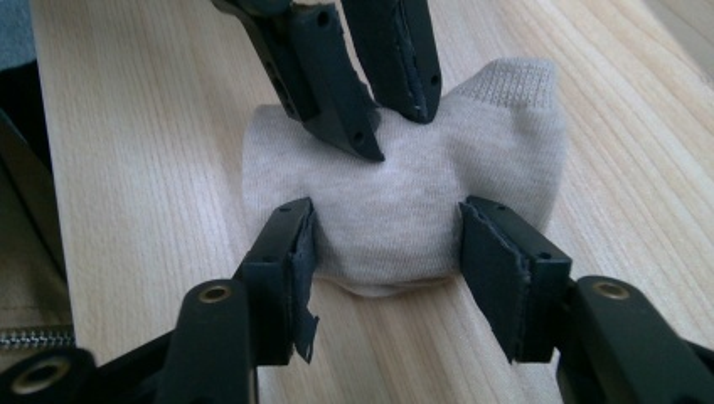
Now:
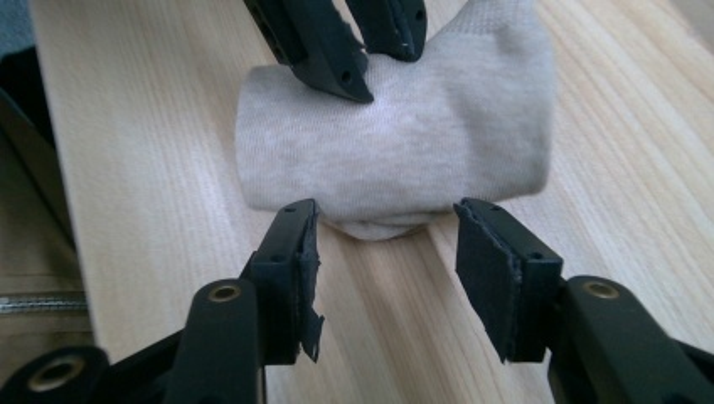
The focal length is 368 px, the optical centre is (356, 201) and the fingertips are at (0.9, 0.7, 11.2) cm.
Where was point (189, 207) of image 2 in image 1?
[189, 243]
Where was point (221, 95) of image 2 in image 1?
[228, 125]
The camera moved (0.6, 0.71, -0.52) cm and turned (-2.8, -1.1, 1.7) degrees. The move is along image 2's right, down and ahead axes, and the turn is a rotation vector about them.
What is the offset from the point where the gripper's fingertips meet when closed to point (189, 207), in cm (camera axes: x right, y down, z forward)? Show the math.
In image 1: (189, 243)
Lens distortion: small
With the camera's turn undone = (189, 243) rotated by (2.8, 1.1, -1.7) degrees = (199, 229)
Parallax in y = 229 - 207 = 22 px
Pixels from centre = 229 - 201 = 28 px
Depth = (focal length * move down - pixels from centre * move ahead) / parallax = (368 * 0.71 - 28 * (-0.52)) / 22 = (261.28 - (-14.56)) / 22 = 275.84 / 22 = 12.5 cm
Right of the camera = (x - centre x) * depth / focal length = (189 - 356) * 12.5 / 368 = -5.7 cm
Down from the camera = (y - centre y) * depth / focal length = (207 - 201) * 12.5 / 368 = 0.2 cm
Offset = (right, down, depth) - fingertips = (-5.7, 0.2, 12.5) - (0.9, 0.7, 11.2) = (-6.6, -0.5, 1.3) cm
Between the fingers? no
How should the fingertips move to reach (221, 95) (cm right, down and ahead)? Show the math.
In image 1: (228, 125)
Lens distortion: small, but the shift is too small to rely on once the turn is undone
Estimated depth: about 13.7 cm
Right of the camera = (x - centre x) * depth / focal length = (221 - 356) * 13.7 / 368 = -5.0 cm
Down from the camera = (y - centre y) * depth / focal length = (95 - 201) * 13.7 / 368 = -3.9 cm
Offset = (right, down, depth) - fingertips = (-5.0, -3.9, 13.7) - (0.9, 0.7, 11.2) = (-5.9, -4.6, 2.5) cm
Between the fingers? no
